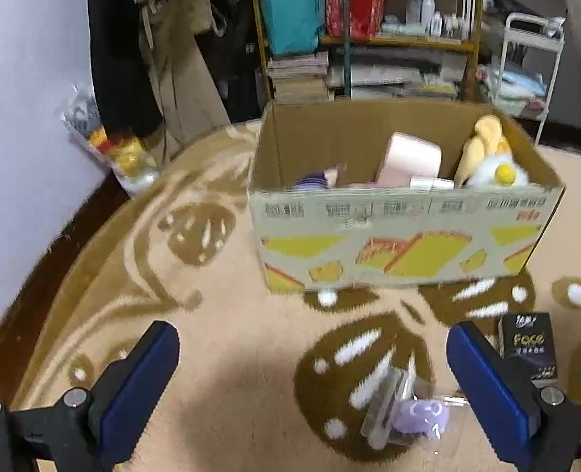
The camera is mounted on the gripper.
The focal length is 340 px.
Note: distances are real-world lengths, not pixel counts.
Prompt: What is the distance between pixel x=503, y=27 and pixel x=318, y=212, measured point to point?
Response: ~868 mm

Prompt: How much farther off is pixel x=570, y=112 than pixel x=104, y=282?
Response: ~701 mm

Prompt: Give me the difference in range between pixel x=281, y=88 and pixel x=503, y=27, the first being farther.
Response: ~388 mm

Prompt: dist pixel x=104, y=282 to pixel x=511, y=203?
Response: ~410 mm

